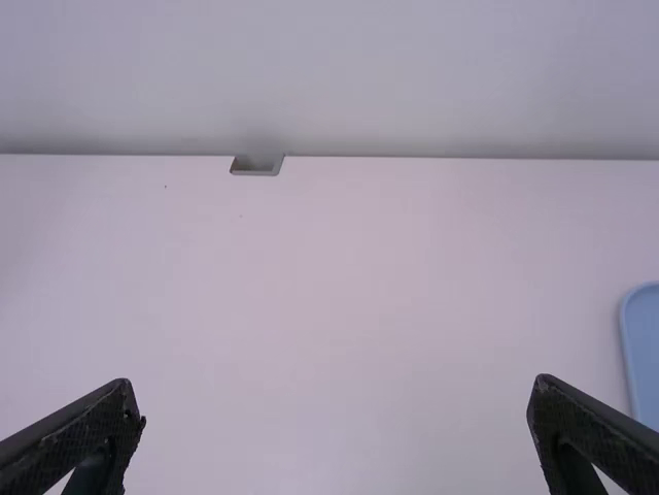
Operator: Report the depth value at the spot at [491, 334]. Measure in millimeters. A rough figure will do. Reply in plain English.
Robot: Looks like 327mm.
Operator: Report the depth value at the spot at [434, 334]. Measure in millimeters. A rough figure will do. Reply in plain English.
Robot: Looks like 336mm.
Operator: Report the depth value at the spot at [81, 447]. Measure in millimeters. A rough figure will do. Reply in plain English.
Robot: Looks like 75mm.
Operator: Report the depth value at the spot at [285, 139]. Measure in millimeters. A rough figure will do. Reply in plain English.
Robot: Looks like 495mm.
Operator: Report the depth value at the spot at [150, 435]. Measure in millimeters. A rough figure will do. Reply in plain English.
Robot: Looks like 332mm.
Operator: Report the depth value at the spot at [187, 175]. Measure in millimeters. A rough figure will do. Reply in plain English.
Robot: Looks like 500mm.
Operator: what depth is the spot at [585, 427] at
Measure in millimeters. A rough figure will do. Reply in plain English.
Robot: I'd say 73mm.
